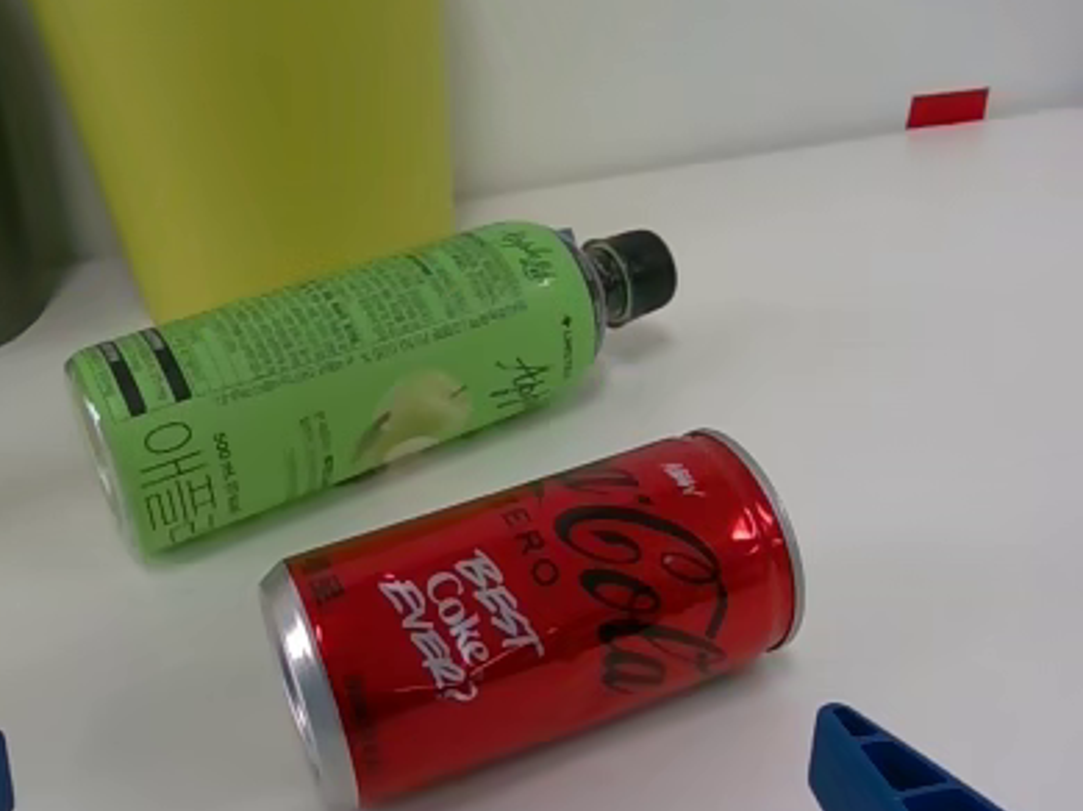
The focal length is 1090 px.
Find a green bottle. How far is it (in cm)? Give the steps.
Position in the image: (351, 379)
Endpoints: (353, 270), (415, 454)
Size in the image = sqrt((415 - 353)**2 + (454 - 270)**2) = 194 px
Actual size ~ 6.1 cm
Depth = focal length * actual size / size in the image = 1090 * 6.1 / 194 = 34.3 cm
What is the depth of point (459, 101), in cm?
61.4
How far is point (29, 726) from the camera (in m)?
0.270
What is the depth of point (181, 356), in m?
0.310
